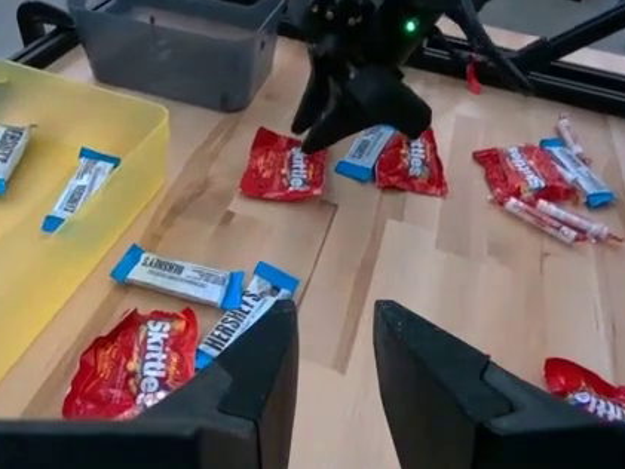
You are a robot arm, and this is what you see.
[INFO] measured depth of the red packet at x=131, y=364: 29.1 centimeters
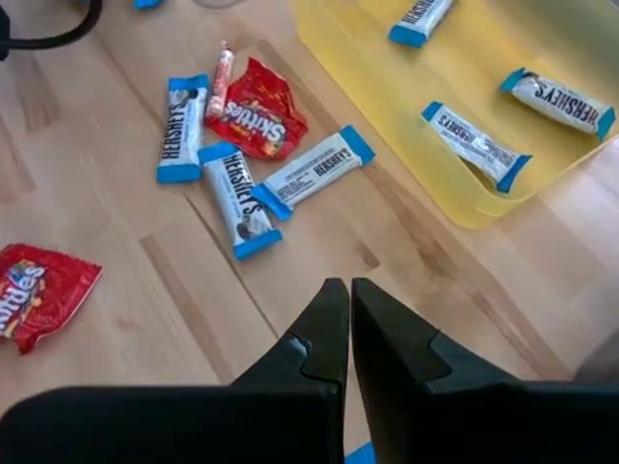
[INFO] measured depth of pixel x=7, y=358: 26.7 centimeters
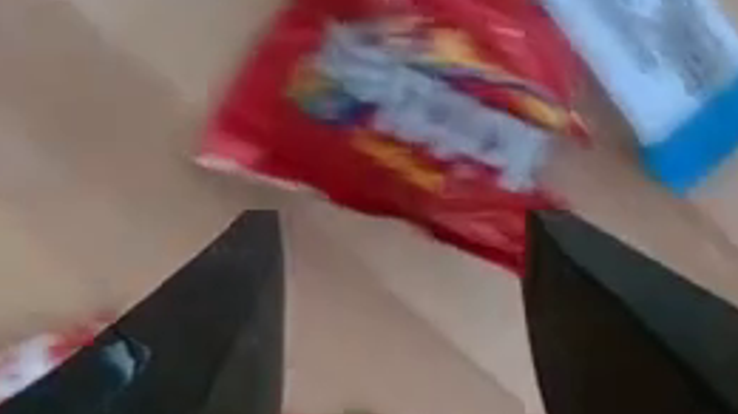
[INFO] measured depth of pixel x=353, y=219: 20.3 centimeters
